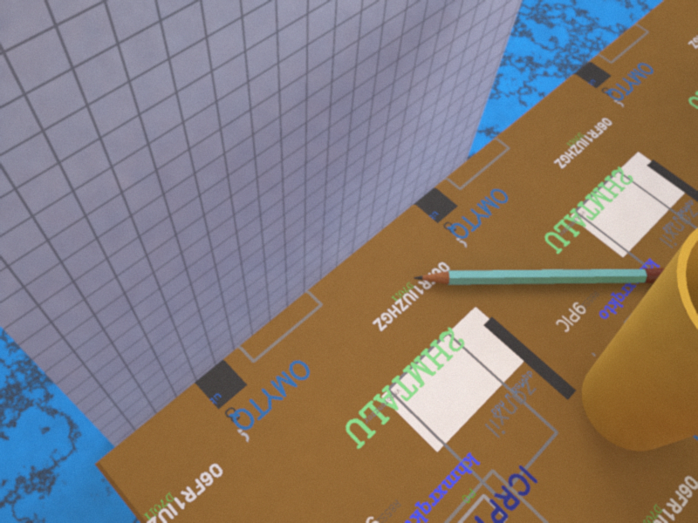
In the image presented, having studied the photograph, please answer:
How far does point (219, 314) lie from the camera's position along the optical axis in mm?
1025

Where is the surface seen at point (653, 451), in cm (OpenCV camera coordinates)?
(14.0, 8.8, 30.9)

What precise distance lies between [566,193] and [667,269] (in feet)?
0.487

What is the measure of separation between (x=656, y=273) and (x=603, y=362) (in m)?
0.082

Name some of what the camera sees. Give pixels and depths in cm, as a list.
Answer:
- pencil [544, 276]: 34.3 cm

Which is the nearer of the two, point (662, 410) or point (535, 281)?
point (662, 410)

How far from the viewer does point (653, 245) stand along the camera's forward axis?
0.366 m

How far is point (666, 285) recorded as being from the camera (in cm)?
23.2

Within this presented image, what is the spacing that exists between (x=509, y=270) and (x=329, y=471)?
0.443 ft

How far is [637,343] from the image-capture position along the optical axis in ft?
0.834

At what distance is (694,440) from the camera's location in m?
0.313

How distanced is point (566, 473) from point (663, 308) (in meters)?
0.106

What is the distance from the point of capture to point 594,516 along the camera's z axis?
29.3cm

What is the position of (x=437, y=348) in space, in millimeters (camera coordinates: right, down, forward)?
(43, 42, 328)

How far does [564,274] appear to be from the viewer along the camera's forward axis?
34.4cm

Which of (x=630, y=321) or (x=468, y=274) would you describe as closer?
(x=630, y=321)

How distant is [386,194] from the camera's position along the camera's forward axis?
120.2 centimetres

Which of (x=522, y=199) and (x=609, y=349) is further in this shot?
(x=522, y=199)
